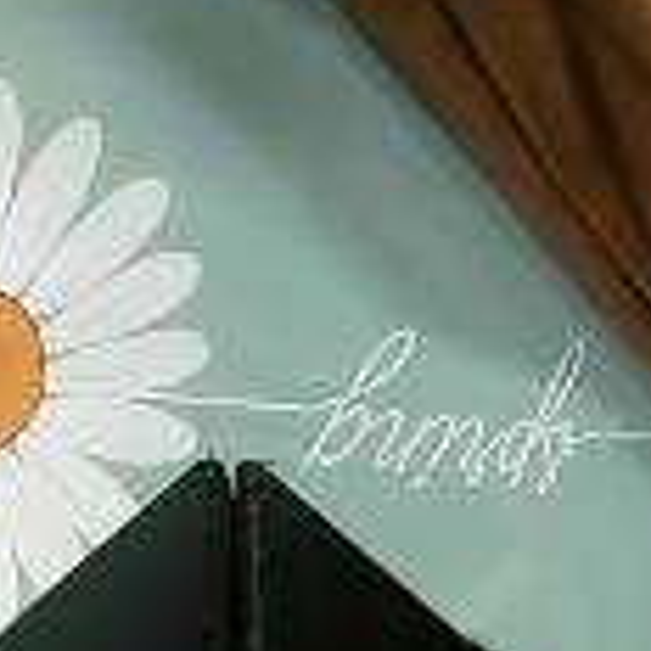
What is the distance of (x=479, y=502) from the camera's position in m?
0.366

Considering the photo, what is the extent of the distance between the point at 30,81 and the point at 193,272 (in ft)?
0.187

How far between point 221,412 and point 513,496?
10.3 cm

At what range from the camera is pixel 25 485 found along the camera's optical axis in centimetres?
28.1

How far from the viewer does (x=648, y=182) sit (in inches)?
13.34

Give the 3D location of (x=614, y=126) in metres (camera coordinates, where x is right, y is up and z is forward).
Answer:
(0.071, 0.049, 0.334)

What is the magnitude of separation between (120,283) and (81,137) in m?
0.033

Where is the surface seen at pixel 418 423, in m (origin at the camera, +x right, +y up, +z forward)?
(0.024, -0.025, 0.348)

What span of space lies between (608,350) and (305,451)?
10.9 centimetres

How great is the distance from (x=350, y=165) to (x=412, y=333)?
0.048 metres

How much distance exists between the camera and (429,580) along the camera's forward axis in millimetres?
359

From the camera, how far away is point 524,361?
0.369 m

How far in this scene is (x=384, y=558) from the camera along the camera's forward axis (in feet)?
1.139

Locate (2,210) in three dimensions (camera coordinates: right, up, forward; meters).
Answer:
(-0.065, 0.023, 0.269)

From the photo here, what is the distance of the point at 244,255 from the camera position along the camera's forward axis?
1.008ft

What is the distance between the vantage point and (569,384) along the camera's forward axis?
0.382m

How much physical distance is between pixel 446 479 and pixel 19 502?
0.123 meters

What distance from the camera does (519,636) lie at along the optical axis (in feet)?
1.262
